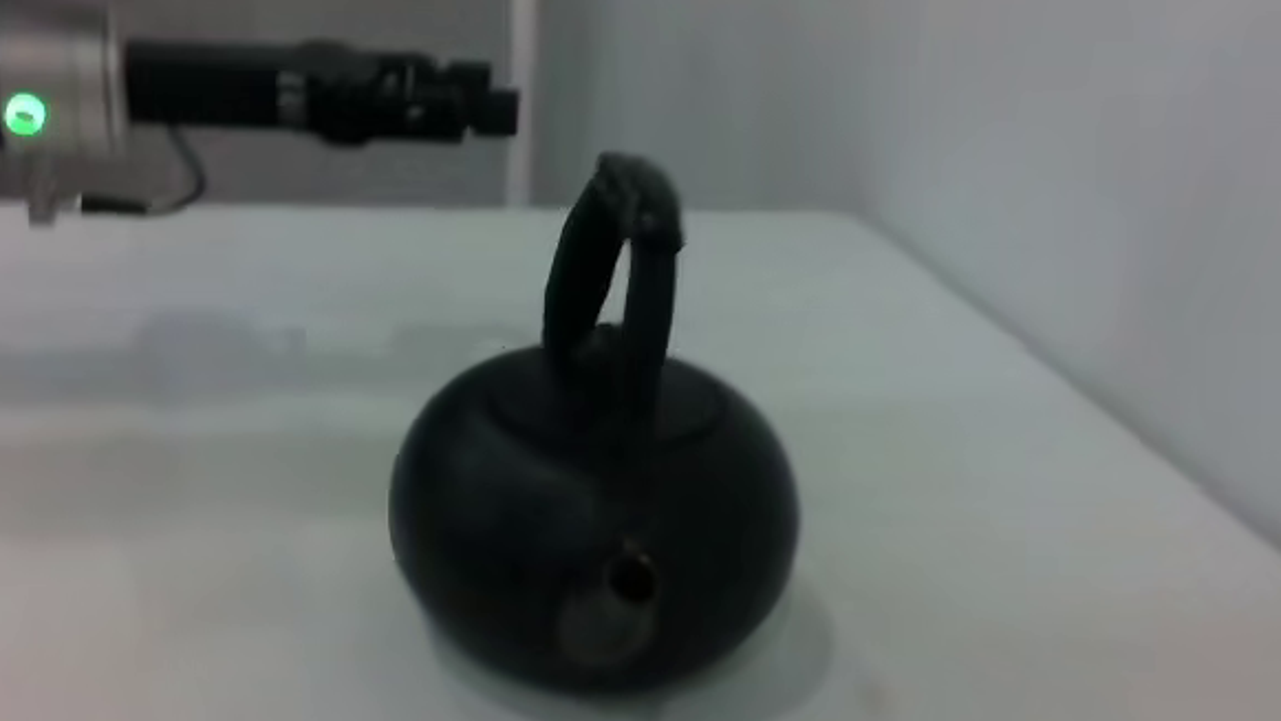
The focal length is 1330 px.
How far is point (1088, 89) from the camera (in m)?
0.60
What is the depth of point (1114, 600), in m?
0.48
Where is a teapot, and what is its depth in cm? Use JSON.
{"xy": [598, 508], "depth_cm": 36.8}
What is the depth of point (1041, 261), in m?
0.65
